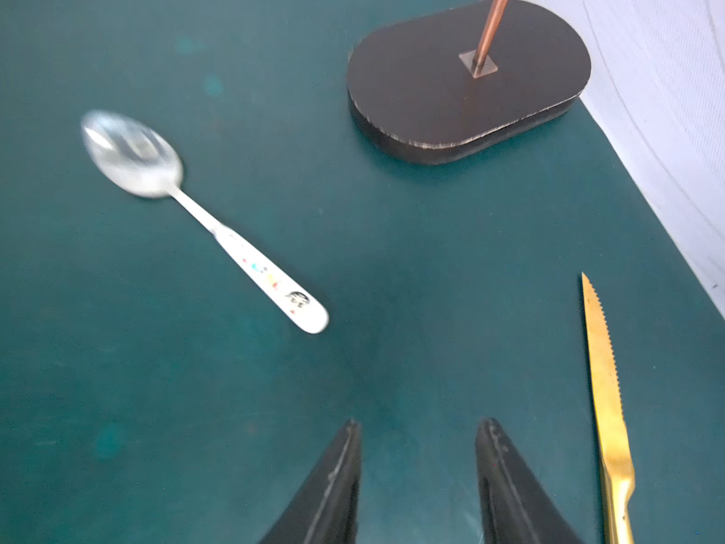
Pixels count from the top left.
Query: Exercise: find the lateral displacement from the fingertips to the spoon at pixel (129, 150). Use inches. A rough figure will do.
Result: Left: 7 in
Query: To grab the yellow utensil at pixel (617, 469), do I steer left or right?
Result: Right
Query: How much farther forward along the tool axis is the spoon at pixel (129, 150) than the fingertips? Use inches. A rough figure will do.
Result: Around 6 in
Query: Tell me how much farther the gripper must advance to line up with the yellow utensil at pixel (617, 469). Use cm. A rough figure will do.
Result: Around 5 cm
